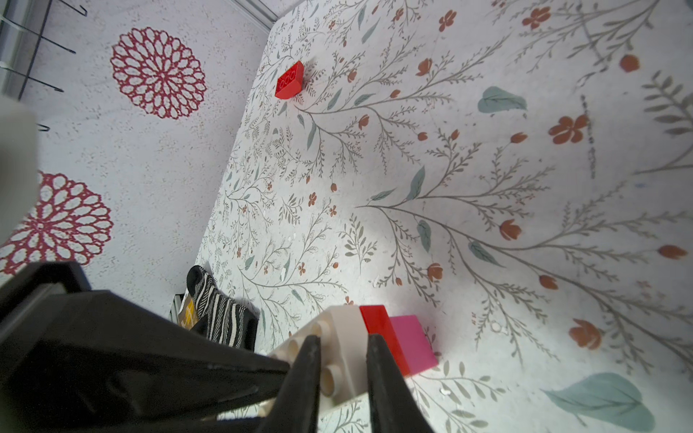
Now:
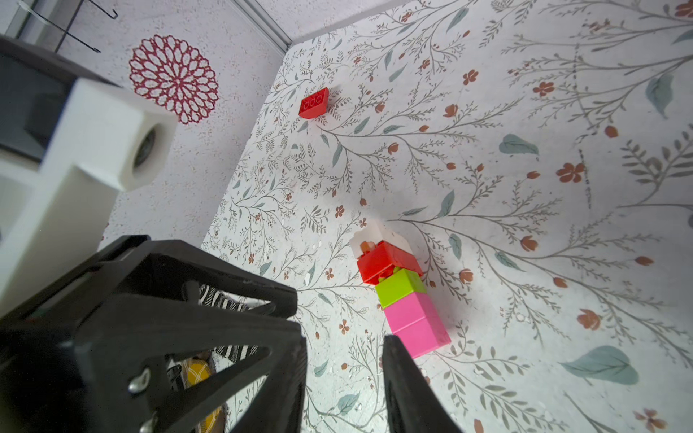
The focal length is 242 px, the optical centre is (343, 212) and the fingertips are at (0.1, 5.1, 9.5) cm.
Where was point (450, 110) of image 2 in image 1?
[424, 66]
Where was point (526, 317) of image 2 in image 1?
[503, 327]
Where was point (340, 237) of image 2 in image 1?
[312, 228]
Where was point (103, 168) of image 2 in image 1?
out of view
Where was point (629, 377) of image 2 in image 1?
[641, 422]
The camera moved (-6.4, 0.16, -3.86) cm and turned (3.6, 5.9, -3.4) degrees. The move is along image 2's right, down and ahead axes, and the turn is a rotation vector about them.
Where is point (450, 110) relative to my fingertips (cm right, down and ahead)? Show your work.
Match in image 1: (424, 66)
Lens distortion: small
Corrected for the turn = (424, 66) rotated by (-3.6, -5.9, 3.4) degrees = (402, 94)
Disparity in x = 402 - 450 = -48 px
Pixels from centre = 402 - 343 = 59 px
Depth = (focal length * move right - pixels from centre * move ahead) / disparity = (242 * (-6.4) - 59 * (-3.86)) / (-48) = (-1548.8 - (-227.74)) / (-48) = -1321.06 / (-48) = 27.5 cm
Right of the camera ~ 12.2 cm
Down from the camera ~ -10.8 cm
From the fingertips = (right, down, depth) - fingertips = (12.2, -10.8, 27.5) - (0.1, 5.1, 9.5) = (12.1, -15.9, 18.0) cm
Between the fingers? no
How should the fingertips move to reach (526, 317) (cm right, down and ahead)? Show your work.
Match in image 1: (503, 327)
Lens distortion: small
Corrected for the turn = (503, 327) rotated by (-3.6, -5.9, 3.4) degrees = (467, 347)
Disparity in x = 467 - 526 = -59 px
Pixels from centre = 467 - 343 = 124 px
Depth = (focal length * move right - pixels from centre * move ahead) / disparity = (242 * (-6.4) - 124 * (-3.86)) / (-59) = (-1548.8 - (-478.64)) / (-59) = -1070.16 / (-59) = 18.1 cm
Right of the camera ~ 13.7 cm
Down from the camera ~ 7.4 cm
From the fingertips = (right, down, depth) - fingertips = (13.7, 7.4, 18.1) - (0.1, 5.1, 9.5) = (13.6, 2.3, 8.6) cm
Between the fingers? no
